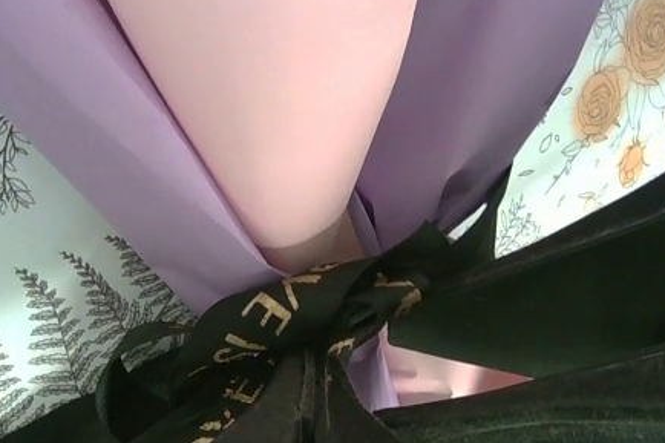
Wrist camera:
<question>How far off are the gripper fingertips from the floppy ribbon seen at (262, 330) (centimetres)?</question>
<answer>1.9 centimetres</answer>
